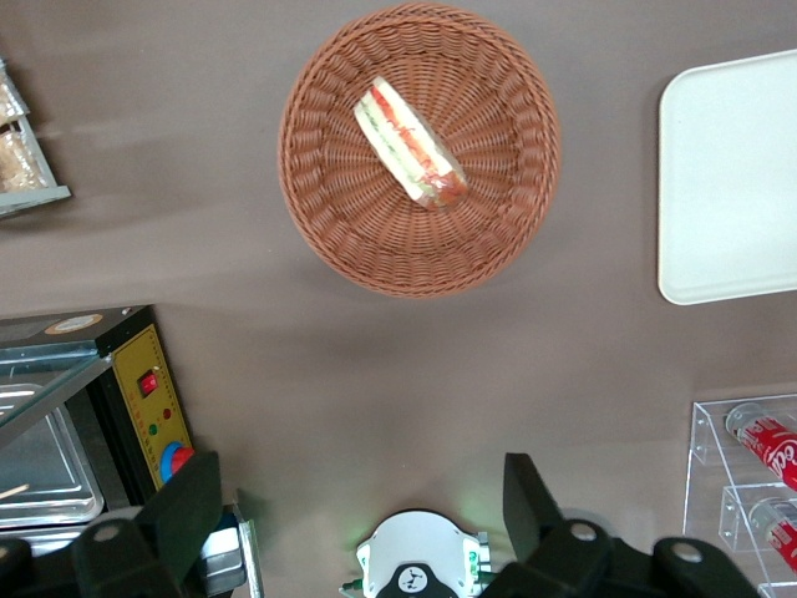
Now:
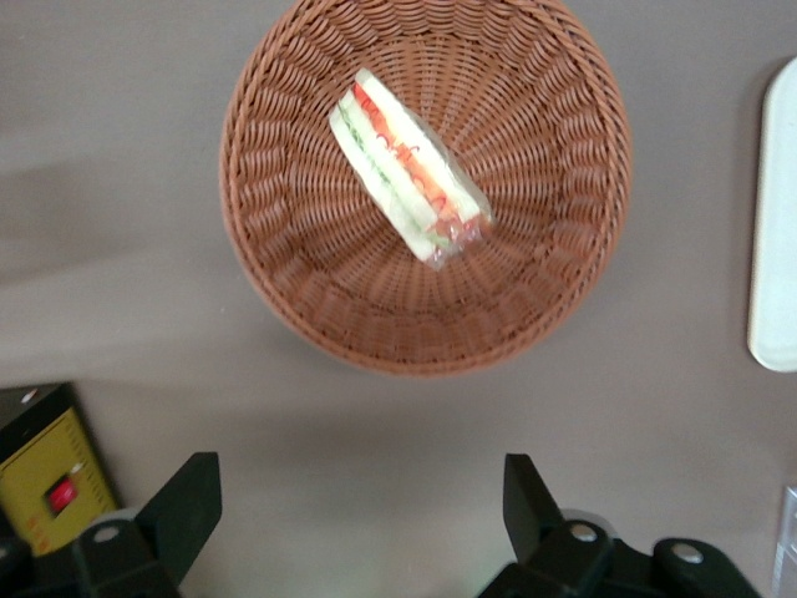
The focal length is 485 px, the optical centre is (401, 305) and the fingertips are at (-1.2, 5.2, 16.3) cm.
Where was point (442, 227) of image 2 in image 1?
[428, 179]
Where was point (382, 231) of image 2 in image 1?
[389, 191]
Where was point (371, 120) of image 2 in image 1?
[383, 110]
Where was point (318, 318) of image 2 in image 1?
[341, 252]
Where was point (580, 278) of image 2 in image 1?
[527, 226]
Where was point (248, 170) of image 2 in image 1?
[297, 144]
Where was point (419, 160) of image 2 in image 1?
[414, 136]
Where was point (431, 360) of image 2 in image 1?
[422, 285]
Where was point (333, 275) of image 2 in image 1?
[352, 224]
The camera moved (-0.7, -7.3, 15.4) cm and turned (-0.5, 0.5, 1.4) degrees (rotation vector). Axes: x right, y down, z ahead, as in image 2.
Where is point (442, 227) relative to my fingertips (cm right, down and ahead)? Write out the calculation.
In image 1: (428, 179)
Lens distortion: small
Corrected for the turn = (428, 179) rotated by (0.5, -0.5, -1.4) degrees = (421, 174)
Parallax in y = 174 - 227 = -53 px
Pixels from centre = 174 - 305 = -131 px
Depth = (focal length * move down - pixels from centre * move ahead) / parallax = (485 * (-7.3) - (-131) * 15.4) / (-53) = (-3540.5 - (-2017.4)) / (-53) = -1523.1 / (-53) = 28.7 cm
Right of the camera = (x - centre x) * depth / focal length = (442 - 401) * 28.7 / 485 = 2.4 cm
Down from the camera = (y - centre y) * depth / focal length = (227 - 305) * 28.7 / 485 = -4.6 cm
Offset = (right, down, depth) - fingertips = (2.4, -4.6, 28.7) - (-1.2, 5.2, 16.3) = (3.6, -9.8, 12.4) cm
Between the fingers? no
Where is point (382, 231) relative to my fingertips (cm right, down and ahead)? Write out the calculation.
In image 1: (389, 191)
Lens distortion: small
Corrected for the turn = (389, 191) rotated by (0.5, -0.5, -1.4) degrees = (382, 187)
Parallax in y = 187 - 231 = -44 px
Pixels from centre = 187 - 305 = -118 px
Depth = (focal length * move down - pixels from centre * move ahead) / parallax = (485 * (-7.3) - (-118) * 15.4) / (-44) = (-3540.5 - (-1817.2)) / (-44) = -1723.3 / (-44) = 39.2 cm
Right of the camera = (x - centre x) * depth / focal length = (382 - 401) * 39.2 / 485 = -1.5 cm
Down from the camera = (y - centre y) * depth / focal length = (231 - 305) * 39.2 / 485 = -6.0 cm
Offset = (right, down, depth) - fingertips = (-1.5, -6.0, 39.2) - (-1.2, 5.2, 16.3) = (-0.3, -11.2, 22.9) cm
Between the fingers? no
